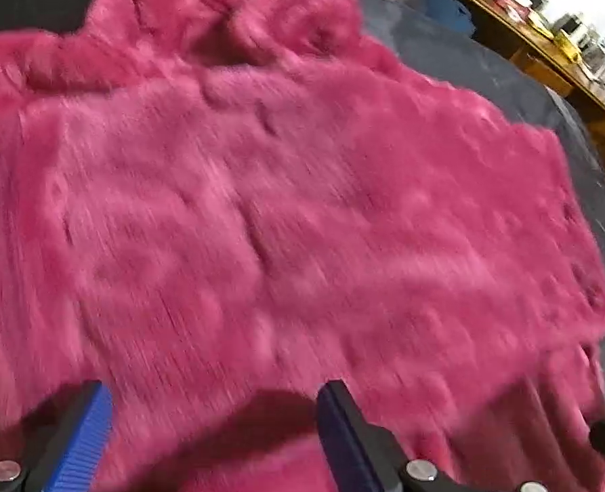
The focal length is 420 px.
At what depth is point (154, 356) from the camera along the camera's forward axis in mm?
114

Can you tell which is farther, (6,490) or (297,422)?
(297,422)

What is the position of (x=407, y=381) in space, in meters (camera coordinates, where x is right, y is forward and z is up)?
(0.038, 0.136, -0.045)

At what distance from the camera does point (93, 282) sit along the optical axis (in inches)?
4.58

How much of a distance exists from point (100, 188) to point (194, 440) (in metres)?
0.09

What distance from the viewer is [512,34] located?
1286mm

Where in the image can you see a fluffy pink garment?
(221, 199)

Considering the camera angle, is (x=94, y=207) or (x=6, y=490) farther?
(x=94, y=207)

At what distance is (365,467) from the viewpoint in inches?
3.21

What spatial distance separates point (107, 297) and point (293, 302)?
59mm

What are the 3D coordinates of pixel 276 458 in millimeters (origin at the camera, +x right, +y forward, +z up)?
(-6, 119, -66)

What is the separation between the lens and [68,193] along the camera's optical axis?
0.12m

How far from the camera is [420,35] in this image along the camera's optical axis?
1.444ft

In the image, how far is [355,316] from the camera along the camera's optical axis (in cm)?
14.0

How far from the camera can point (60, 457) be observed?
69 mm

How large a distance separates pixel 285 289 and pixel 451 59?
1.444 feet

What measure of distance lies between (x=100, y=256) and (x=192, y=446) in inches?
2.58
